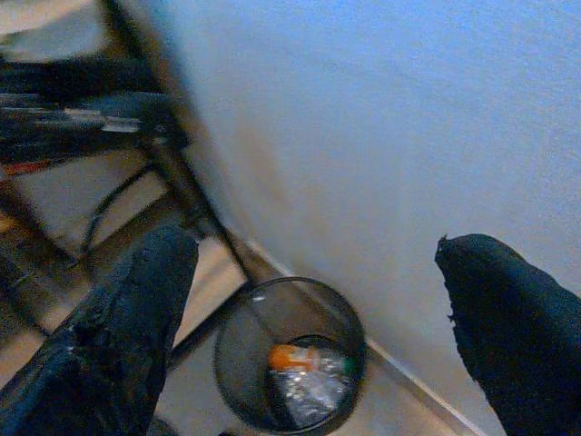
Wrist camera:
Out of the surface at (x=440, y=89) and the surface at (x=563, y=154), closest to the camera is the surface at (x=563, y=154).
The depth at the surface at (x=460, y=82) is 22.7 centimetres.
The z-distance from the camera to the surface at (x=447, y=41) is 21.6 centimetres.
The estimated depth of the surface at (x=479, y=248) from the camera is 8.7 centimetres.
